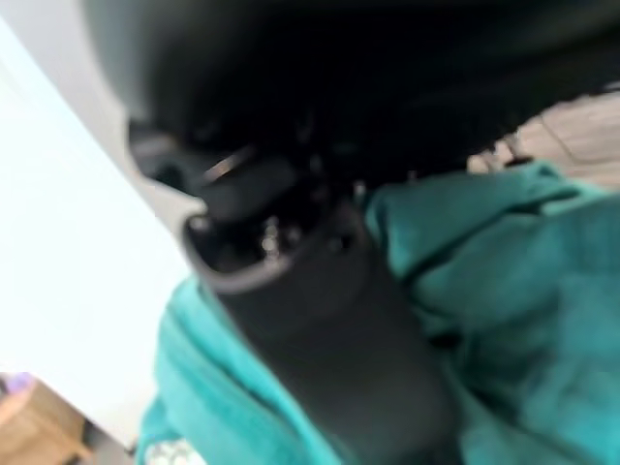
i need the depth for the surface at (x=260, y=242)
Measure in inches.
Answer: 2.7 inches
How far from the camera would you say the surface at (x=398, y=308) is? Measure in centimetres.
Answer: 7.3 centimetres
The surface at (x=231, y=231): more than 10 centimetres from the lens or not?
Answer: no
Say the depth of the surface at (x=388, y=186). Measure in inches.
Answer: 4.0 inches
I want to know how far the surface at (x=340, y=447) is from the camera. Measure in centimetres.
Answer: 8.6 centimetres
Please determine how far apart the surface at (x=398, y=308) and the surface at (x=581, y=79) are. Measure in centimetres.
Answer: 6.0 centimetres
